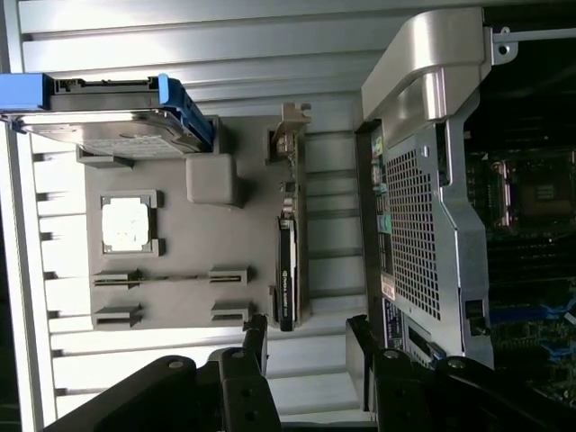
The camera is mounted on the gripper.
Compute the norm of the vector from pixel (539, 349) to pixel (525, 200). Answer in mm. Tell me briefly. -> A string stretched from pixel (539, 349) to pixel (525, 200) would measure 148 millimeters.
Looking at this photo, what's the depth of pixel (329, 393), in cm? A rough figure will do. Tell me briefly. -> Along the camera's viewing axis, pixel (329, 393) is 36 centimeters out.
